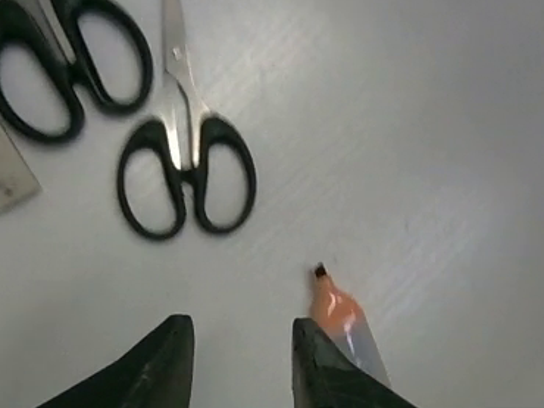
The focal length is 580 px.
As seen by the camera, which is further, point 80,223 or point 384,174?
point 384,174

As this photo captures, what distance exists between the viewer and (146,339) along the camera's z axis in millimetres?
121

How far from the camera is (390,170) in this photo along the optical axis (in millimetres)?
270

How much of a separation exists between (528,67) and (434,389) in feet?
0.54

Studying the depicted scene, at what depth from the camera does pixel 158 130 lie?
0.790ft

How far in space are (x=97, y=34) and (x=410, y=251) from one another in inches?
6.54

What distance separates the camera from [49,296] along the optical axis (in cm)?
23.0

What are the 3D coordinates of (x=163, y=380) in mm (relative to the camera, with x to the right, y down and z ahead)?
(-21, 34, 108)

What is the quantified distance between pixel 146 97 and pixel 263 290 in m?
0.10

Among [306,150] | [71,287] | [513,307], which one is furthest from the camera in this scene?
[513,307]

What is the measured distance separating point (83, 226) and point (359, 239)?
12.1 centimetres

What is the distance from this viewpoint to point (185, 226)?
0.24 metres

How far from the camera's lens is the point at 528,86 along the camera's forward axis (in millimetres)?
291

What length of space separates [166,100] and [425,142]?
0.396ft

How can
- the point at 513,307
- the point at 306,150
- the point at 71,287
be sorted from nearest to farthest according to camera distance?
the point at 71,287 → the point at 306,150 → the point at 513,307

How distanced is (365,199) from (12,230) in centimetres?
15.2

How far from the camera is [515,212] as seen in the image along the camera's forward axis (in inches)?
11.21

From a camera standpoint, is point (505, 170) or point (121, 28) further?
point (505, 170)

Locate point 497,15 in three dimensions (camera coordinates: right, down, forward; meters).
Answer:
(0.109, -0.090, 0.289)

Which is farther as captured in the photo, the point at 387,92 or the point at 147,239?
the point at 387,92

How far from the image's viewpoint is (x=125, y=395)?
89mm

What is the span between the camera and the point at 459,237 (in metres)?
0.28

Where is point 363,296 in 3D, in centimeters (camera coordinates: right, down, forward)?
(4.2, 4.3, 26.3)
